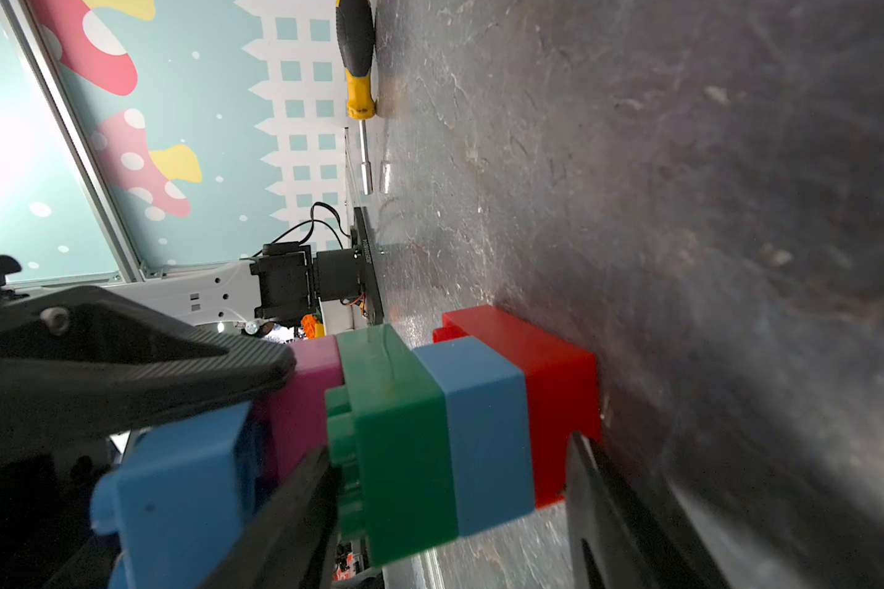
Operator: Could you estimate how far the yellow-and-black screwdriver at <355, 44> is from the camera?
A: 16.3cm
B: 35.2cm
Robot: B: 35.2cm
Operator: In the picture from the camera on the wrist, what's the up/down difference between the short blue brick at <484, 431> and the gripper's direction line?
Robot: 1.1cm up
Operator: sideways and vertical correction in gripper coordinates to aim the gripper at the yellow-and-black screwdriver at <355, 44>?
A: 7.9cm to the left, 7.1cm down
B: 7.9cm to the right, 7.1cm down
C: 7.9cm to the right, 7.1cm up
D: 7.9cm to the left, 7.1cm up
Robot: D: 7.9cm to the left, 7.1cm up
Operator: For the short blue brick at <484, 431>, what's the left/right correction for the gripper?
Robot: 0.8cm to the right
